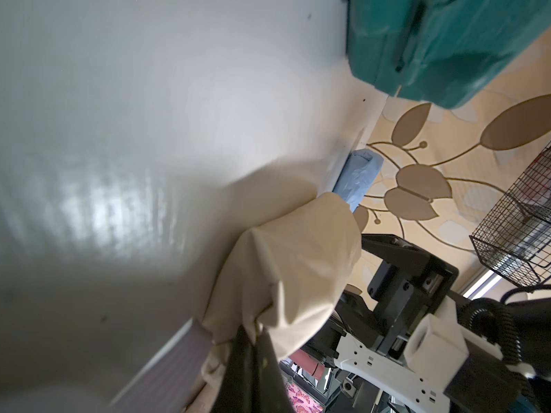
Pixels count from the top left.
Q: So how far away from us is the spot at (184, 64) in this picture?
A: ~1.4 in.
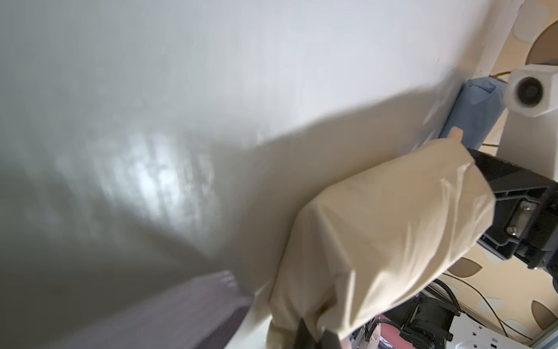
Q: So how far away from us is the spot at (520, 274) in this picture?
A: ~23.7 in.
